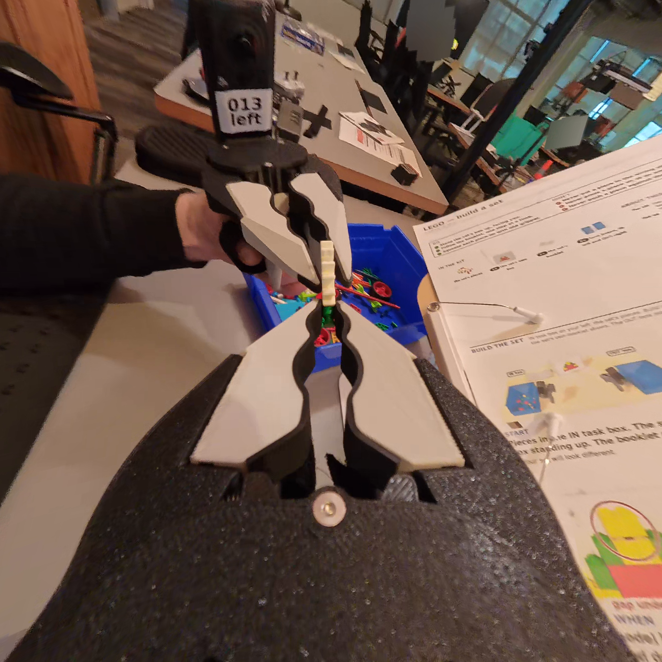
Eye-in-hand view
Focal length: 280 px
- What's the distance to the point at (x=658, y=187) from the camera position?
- approximately 27.1 centimeters
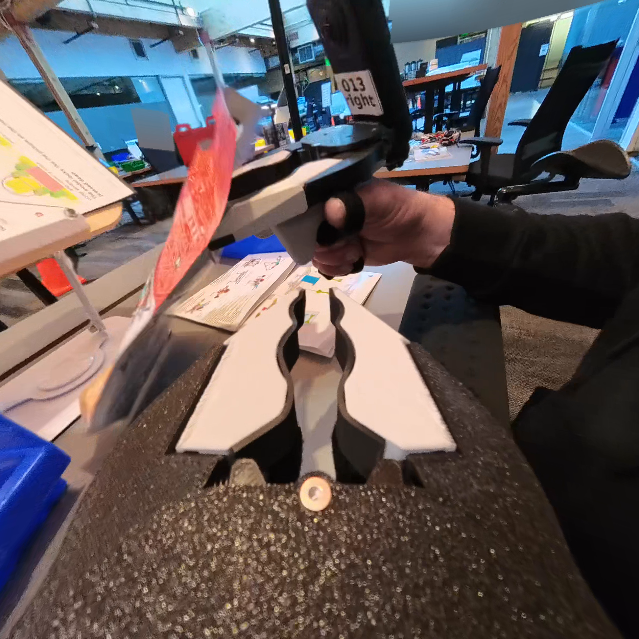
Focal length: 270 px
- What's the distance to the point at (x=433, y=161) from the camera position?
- approximately 148.4 centimeters
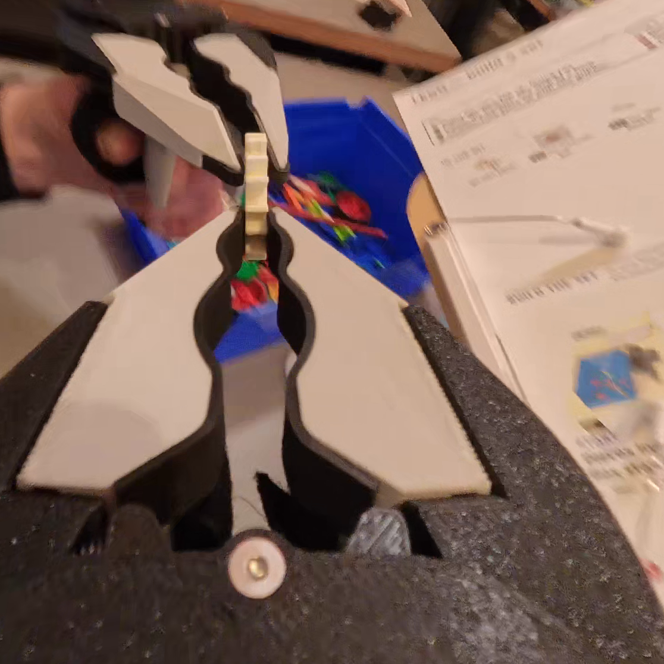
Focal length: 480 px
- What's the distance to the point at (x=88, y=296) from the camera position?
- approximately 36.6 centimeters
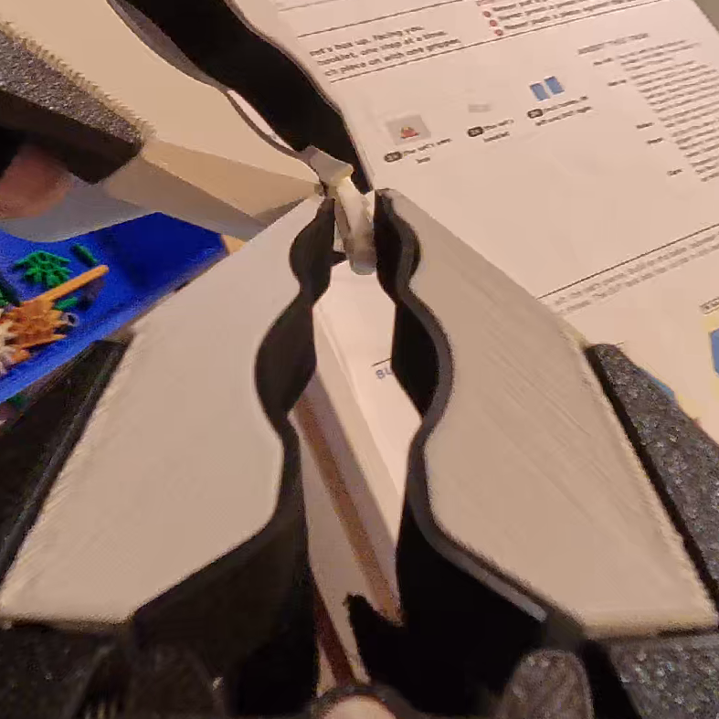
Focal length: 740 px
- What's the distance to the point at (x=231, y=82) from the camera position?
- approximately 15.2 centimeters
